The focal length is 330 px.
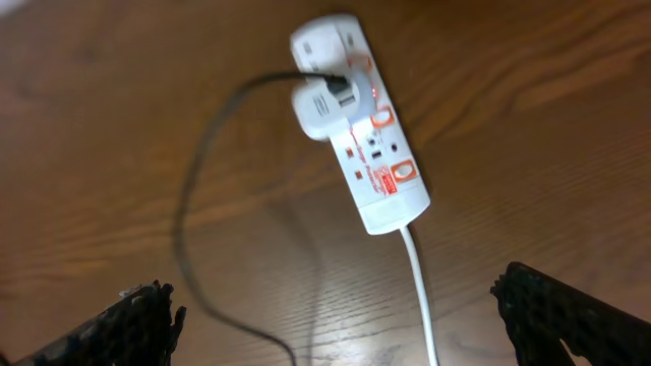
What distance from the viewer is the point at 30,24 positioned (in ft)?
1.33

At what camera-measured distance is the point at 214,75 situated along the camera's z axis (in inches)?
14.25

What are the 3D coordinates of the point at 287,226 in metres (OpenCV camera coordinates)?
(-0.037, 0.048, 0.353)

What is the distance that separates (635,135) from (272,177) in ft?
1.11

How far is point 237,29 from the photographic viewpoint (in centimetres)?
35.4

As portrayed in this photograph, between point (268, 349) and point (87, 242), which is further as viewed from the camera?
point (87, 242)

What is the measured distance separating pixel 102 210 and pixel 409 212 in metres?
0.36

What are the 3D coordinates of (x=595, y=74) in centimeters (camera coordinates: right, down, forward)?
(24.4, -9.5, 29.1)

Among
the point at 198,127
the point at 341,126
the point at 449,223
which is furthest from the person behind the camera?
the point at 198,127

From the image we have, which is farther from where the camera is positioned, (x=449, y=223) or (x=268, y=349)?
(x=268, y=349)

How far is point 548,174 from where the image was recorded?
302 mm

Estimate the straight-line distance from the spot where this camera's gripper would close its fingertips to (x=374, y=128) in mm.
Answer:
230

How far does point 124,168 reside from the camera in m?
0.39

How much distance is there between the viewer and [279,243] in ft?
1.17

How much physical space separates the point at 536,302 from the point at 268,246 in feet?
1.00

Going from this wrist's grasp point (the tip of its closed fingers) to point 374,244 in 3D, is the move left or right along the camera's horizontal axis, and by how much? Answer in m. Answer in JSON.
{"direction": "right", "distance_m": 0.053}

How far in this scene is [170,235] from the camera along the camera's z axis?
0.38 metres

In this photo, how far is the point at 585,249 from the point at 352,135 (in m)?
0.24

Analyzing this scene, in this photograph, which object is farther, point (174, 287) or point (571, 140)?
point (174, 287)

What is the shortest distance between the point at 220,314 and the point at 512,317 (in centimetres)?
35.0

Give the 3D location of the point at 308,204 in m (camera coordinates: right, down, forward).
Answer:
(-0.014, 0.025, 0.347)

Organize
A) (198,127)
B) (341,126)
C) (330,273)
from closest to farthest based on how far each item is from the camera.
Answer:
1. (341,126)
2. (330,273)
3. (198,127)

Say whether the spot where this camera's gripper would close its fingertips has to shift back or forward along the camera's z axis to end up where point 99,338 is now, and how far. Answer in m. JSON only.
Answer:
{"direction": "back", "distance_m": 0.028}

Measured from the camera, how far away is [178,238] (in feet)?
1.24

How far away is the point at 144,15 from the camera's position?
1.232ft

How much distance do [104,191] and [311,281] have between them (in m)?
0.27

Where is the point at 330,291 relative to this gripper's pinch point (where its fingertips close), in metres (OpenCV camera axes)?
(0.008, 0.081, 0.252)
